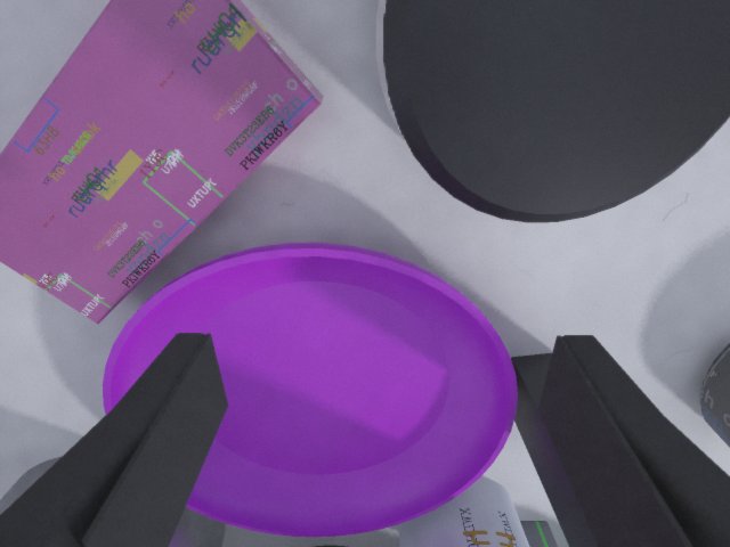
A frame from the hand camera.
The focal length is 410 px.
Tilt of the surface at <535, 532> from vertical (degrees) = 0
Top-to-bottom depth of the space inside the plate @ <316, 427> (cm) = 1.8
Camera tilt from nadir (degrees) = 30
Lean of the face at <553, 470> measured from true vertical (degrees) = 0
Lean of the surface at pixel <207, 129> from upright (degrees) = 90
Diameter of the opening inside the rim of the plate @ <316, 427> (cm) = 14.9
